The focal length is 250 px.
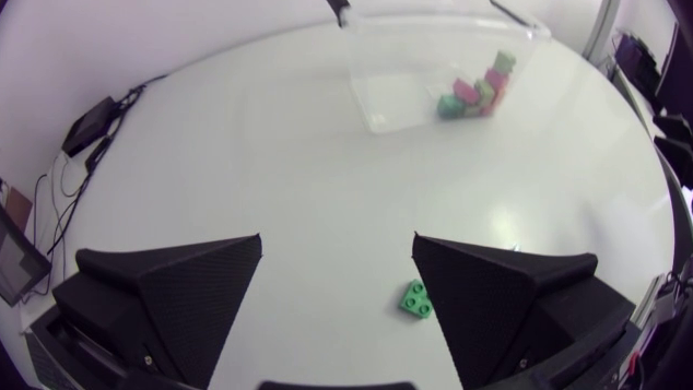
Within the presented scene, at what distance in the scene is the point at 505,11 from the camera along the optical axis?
0.246 metres

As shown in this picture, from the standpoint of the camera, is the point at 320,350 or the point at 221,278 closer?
the point at 221,278

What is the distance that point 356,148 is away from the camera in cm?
33.4

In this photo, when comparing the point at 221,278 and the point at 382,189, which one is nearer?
the point at 221,278

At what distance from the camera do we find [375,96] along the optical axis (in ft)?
0.900

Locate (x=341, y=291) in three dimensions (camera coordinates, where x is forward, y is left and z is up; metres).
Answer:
(0.250, 0.005, -0.103)

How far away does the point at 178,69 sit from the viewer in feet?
1.648

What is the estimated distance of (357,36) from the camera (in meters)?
0.184

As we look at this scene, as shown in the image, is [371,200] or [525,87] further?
[525,87]

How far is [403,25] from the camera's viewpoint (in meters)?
0.174

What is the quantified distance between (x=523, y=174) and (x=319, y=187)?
0.296 meters

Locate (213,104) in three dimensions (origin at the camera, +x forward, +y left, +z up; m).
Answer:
(0.407, 0.257, 0.173)

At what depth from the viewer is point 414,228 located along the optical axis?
0.277m

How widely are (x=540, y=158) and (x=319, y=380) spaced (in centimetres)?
43.3

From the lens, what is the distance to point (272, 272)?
26.2 centimetres

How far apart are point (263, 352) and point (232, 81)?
0.485m

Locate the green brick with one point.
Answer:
(415, 299)

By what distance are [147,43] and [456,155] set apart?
29.52 inches
